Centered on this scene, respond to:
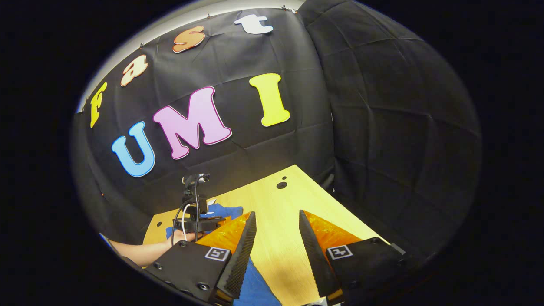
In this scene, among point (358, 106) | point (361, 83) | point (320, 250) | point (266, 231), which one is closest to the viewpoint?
point (320, 250)

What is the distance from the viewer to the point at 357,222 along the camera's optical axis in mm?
314

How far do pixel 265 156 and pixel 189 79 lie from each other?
0.629m

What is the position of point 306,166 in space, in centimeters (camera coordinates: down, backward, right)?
(9.9, -88.4, 22.7)

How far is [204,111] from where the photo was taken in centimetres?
57.7

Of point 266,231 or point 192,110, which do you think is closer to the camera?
point 266,231

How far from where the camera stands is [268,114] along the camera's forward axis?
0.690 metres

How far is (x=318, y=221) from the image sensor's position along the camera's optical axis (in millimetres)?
111

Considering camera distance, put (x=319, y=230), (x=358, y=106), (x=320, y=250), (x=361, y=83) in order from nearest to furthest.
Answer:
(x=320, y=250) → (x=319, y=230) → (x=361, y=83) → (x=358, y=106)

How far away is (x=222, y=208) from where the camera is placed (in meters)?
0.588

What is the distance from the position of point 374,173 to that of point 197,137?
96.5cm

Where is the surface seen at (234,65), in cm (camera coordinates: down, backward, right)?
(-50.0, -54.8, -19.0)

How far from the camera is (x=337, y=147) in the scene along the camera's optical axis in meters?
0.869

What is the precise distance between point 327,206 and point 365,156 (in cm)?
45.3

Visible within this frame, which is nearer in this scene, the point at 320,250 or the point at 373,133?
the point at 320,250

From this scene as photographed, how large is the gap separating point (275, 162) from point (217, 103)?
18.95 inches

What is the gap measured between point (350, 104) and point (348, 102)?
17mm

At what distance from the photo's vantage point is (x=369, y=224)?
0.690m

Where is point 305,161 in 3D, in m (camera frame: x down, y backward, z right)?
(0.062, -0.868, 0.213)

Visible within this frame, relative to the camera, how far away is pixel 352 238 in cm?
7.4

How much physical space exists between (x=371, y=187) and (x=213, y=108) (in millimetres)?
1002

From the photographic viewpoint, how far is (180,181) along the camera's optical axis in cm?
64.5

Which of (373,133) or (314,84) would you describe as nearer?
(373,133)
